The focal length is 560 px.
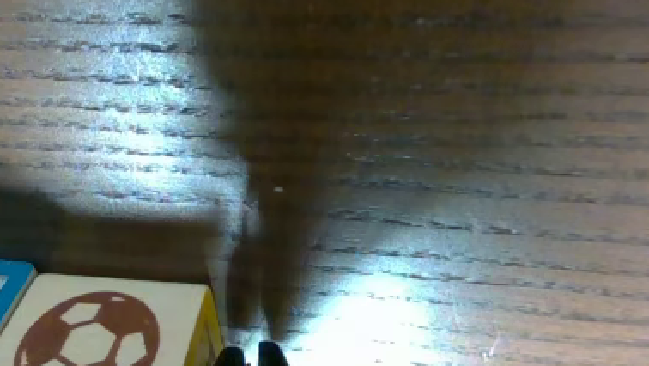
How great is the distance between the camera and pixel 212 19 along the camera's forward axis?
2.46 inches

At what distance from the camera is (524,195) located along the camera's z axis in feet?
0.246

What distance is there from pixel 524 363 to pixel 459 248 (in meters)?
0.028

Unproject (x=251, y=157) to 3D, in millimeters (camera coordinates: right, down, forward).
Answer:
(-10, -3, 74)

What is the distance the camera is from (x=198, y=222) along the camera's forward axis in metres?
0.082

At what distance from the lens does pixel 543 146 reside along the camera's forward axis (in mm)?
70

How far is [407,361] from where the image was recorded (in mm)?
98

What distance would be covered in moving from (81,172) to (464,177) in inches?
2.08

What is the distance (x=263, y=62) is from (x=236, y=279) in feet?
0.126

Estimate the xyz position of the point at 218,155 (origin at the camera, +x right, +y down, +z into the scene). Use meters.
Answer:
(-0.014, -0.004, 0.074)

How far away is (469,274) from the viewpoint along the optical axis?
8.4cm

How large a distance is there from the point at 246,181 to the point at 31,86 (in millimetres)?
31

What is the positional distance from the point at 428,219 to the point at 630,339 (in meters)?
0.038

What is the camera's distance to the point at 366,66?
65 mm

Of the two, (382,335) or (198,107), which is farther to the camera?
(382,335)

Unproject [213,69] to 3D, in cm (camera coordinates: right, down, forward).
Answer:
(-1.3, -1.4, 6.6)

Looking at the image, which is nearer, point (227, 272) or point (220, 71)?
point (220, 71)

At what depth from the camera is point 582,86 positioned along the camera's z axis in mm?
66

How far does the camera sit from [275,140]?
0.236ft
